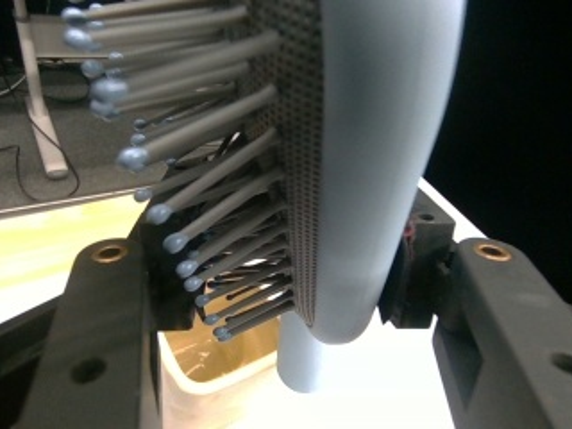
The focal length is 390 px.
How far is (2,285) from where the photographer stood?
33.2cm

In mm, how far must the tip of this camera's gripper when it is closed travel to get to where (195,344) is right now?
274

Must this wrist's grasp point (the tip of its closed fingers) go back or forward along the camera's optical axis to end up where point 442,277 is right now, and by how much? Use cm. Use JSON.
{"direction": "back", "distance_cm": 2.2}

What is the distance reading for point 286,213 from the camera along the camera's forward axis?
7.7cm

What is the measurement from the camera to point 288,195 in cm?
7.3

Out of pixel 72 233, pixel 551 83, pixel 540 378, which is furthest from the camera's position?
pixel 551 83

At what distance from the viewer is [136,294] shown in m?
0.066

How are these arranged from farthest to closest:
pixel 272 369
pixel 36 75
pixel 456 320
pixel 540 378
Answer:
1. pixel 36 75
2. pixel 272 369
3. pixel 456 320
4. pixel 540 378

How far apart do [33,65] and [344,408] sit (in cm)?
153.7

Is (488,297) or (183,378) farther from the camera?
(183,378)

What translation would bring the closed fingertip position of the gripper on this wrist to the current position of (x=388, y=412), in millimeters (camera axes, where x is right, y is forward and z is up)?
(91, 234, -176)

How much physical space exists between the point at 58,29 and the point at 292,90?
1.602 m

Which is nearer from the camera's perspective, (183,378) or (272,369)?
(183,378)

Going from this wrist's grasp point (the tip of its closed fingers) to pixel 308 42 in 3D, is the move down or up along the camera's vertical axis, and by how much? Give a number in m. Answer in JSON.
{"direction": "up", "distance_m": 0.019}

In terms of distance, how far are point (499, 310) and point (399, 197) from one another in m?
0.024

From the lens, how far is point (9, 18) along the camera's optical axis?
3.941 feet

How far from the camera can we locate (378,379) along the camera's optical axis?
36.0 cm

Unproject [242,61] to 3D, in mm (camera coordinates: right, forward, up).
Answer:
(-7, 61, 24)

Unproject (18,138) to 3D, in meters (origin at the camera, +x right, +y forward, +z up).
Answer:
(-0.986, 1.361, 0.280)

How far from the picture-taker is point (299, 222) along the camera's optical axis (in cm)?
7.5

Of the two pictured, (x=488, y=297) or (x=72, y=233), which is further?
(x=72, y=233)

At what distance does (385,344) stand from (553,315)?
1.137ft

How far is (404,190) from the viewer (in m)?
0.065

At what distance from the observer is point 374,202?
65 mm

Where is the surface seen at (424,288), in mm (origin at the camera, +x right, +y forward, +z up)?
(31, 91, -17)

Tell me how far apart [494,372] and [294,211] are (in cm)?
4.2
